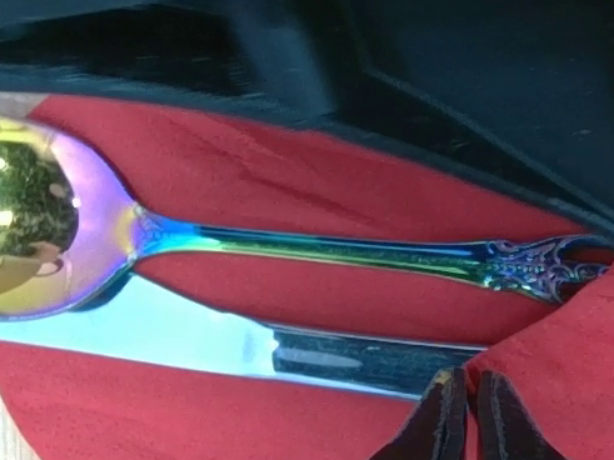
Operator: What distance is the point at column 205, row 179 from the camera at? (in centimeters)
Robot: 17.8 cm
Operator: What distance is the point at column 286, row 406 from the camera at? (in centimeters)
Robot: 17.5 cm
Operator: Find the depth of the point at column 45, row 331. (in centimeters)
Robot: 19.4 cm
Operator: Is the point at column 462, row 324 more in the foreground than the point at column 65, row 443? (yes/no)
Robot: Yes
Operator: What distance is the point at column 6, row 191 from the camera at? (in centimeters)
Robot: 16.9 cm
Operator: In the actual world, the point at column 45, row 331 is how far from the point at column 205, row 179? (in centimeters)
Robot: 5.2 cm
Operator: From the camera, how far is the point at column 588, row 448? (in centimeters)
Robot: 15.4 cm
